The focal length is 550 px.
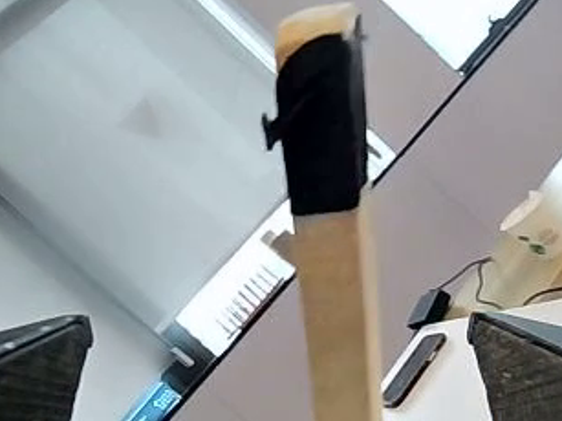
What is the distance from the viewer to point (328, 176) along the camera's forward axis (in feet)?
0.32

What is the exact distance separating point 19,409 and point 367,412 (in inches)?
2.62

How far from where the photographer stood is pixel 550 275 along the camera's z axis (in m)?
0.81

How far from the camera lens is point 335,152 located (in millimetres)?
98

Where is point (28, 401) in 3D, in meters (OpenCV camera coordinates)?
(-0.036, 0.027, 0.075)

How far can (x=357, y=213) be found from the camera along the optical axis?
0.10 m

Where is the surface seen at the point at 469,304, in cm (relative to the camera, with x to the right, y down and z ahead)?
(33.6, 16.8, 98.0)

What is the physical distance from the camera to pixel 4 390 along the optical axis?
0.227ft

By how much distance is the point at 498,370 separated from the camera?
0.09m

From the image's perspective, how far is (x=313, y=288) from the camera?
0.341 ft

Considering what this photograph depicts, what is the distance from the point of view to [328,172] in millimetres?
99

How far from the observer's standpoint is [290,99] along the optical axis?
3.84 inches

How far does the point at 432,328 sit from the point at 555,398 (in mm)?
966

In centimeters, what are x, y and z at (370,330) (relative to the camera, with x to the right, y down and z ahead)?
(1.8, 2.3, 10.7)
